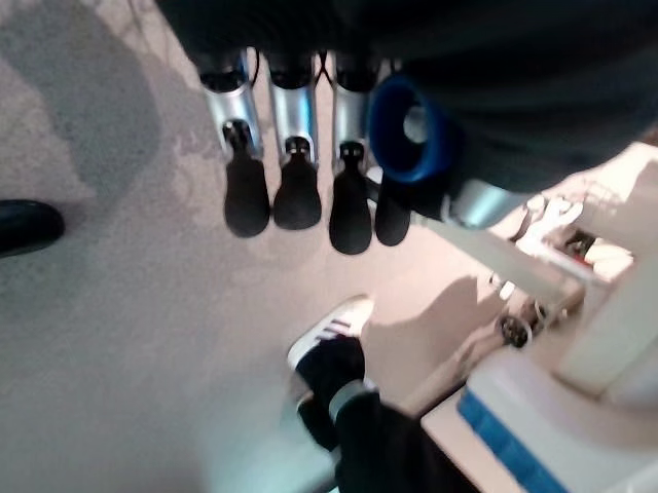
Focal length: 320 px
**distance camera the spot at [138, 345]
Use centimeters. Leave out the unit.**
57.3

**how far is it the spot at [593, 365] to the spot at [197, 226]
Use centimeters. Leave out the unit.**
54.0

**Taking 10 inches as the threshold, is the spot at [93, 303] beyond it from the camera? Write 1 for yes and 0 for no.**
1

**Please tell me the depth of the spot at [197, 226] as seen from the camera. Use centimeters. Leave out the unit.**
53.0

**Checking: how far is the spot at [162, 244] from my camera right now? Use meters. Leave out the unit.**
0.511

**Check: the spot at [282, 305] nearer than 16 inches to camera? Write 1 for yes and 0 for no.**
0

